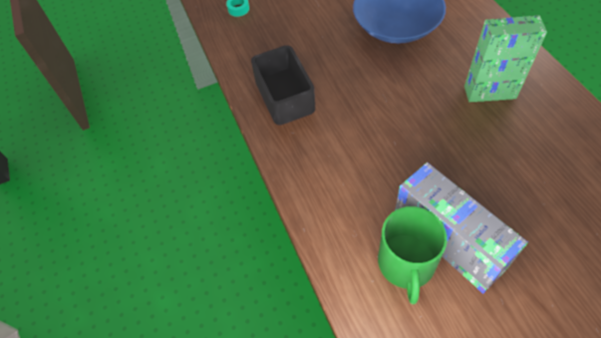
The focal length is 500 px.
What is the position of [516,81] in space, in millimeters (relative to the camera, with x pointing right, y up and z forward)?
(380, 155, 896)

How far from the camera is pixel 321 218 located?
83.8 cm

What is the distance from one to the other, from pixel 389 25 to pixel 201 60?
1.157 metres

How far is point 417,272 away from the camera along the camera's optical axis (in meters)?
0.696

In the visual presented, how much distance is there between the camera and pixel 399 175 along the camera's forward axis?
871mm

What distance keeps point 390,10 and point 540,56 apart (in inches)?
12.26

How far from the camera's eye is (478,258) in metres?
0.704

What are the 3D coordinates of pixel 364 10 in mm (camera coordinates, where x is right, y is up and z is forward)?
(135, 335, 1054)

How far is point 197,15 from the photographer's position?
111.6 centimetres

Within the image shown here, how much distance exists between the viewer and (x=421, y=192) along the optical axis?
0.744m

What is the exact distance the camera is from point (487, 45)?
819 mm

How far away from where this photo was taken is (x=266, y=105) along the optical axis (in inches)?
37.68

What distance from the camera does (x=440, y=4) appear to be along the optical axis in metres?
1.021

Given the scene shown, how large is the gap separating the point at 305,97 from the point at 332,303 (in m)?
0.359

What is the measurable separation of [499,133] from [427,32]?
0.777 feet

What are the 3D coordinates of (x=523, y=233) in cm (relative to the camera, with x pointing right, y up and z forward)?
(34.6, -10.0, 80.5)

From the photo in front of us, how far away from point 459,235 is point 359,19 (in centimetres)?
51.7
